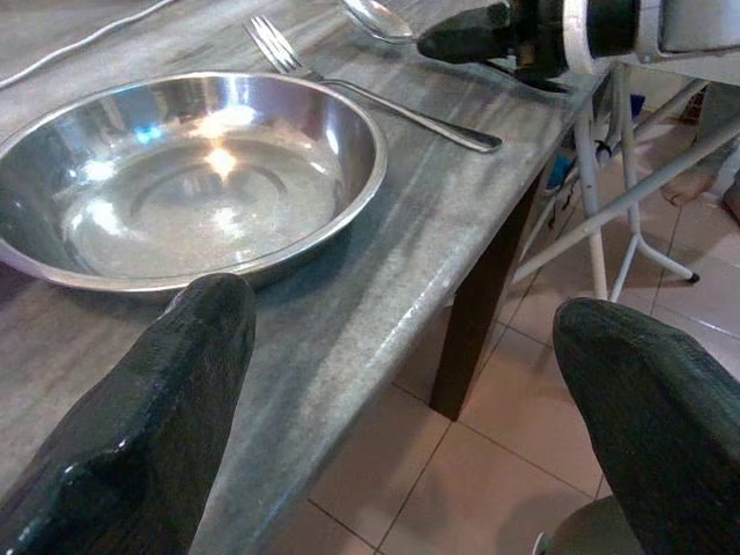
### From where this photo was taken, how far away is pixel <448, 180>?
The depth is 9.6 inches.

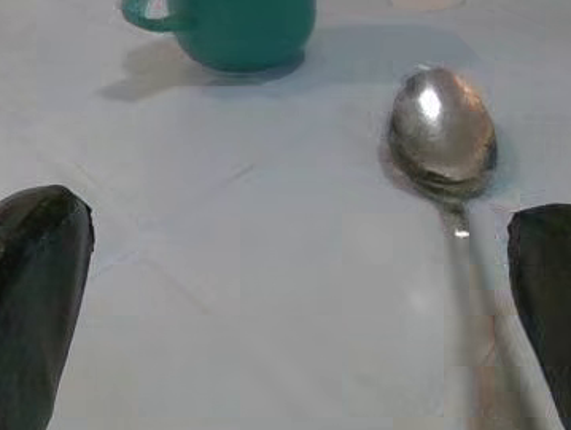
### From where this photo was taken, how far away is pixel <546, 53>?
The depth is 13.2 inches.

